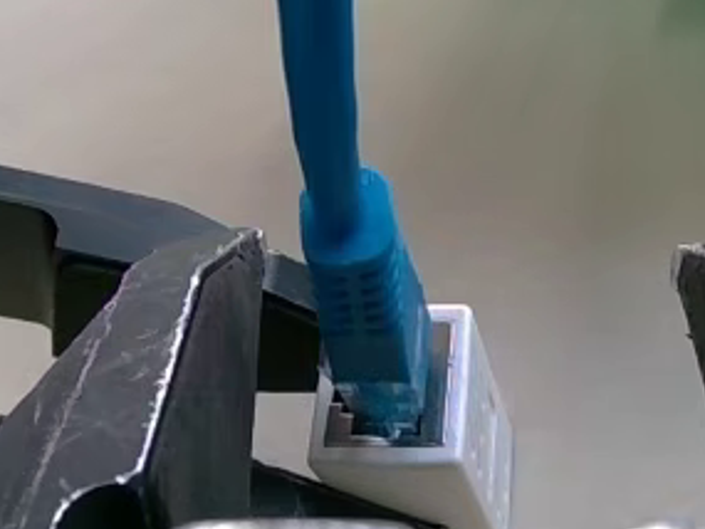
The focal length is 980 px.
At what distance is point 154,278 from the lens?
0.092 m

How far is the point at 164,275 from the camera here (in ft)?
0.305

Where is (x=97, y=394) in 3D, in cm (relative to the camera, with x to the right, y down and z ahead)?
(-1.8, 0.9, 7.2)

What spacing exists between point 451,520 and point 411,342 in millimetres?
31

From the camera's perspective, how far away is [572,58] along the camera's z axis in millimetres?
174

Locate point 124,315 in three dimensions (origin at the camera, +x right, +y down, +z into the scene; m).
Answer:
(-0.019, 0.004, 0.084)

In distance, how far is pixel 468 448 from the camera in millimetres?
117

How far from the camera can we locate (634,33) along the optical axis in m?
0.171

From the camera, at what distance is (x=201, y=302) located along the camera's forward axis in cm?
8.7

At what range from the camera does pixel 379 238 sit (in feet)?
0.292

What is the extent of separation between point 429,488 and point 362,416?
0.52 inches

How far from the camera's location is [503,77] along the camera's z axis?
0.178m

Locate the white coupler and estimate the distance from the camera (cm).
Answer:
(463, 426), 11.4 cm
